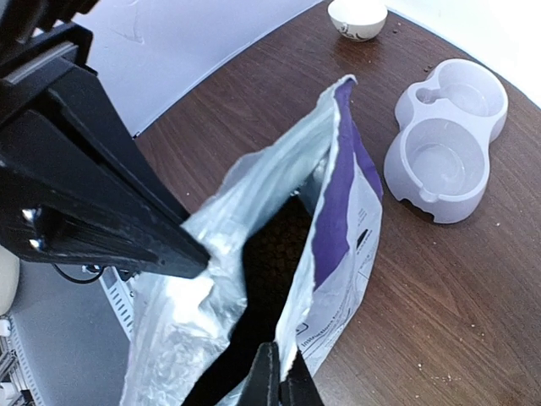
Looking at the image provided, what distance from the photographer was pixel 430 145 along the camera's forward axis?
392 millimetres

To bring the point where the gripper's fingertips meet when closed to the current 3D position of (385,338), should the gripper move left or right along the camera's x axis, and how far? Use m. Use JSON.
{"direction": "right", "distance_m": 0.140}

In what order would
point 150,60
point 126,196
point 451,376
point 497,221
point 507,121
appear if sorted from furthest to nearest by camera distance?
point 150,60 > point 507,121 > point 497,221 > point 451,376 > point 126,196

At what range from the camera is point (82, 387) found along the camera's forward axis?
36.7 cm

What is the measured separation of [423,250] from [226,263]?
0.338m

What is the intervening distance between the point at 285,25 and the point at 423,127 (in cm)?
40.4

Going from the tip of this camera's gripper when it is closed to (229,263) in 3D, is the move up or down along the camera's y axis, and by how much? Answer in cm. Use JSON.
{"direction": "up", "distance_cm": 3.3}

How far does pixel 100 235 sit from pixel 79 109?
4.2cm

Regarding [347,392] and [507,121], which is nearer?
[347,392]

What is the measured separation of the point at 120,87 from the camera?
0.504 m

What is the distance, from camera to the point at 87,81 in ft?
0.241

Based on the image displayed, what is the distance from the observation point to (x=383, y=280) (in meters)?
0.349

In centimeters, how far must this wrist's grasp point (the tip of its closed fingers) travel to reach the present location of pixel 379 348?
29.4

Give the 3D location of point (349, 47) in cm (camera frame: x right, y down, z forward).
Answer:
(15.1, -30.7, 50.8)

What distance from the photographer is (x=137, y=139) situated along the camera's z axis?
53.5 cm

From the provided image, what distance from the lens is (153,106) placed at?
0.596 meters

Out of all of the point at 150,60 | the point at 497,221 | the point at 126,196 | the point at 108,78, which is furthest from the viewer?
the point at 150,60

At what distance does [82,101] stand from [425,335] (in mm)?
405

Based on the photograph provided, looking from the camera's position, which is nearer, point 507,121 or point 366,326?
point 366,326

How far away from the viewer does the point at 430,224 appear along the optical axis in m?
0.359

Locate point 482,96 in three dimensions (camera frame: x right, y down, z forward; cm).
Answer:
(36.6, -18.3, 39.1)

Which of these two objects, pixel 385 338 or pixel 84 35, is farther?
pixel 385 338

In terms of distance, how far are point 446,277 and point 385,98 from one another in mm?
306

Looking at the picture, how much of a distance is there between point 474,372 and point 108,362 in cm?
56.3

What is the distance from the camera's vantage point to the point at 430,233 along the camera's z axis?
1.164 ft

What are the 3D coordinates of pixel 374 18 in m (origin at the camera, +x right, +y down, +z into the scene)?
(0.193, -0.351, 0.452)

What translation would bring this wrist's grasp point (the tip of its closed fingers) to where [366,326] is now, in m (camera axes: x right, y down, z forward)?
(0.116, 0.106, 0.240)
